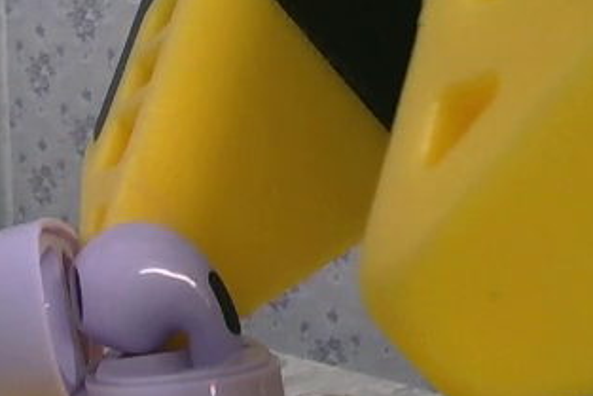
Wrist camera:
Is the lavender earbud located at (146, 283)'s width under 30 millimetres? Yes or no? Yes
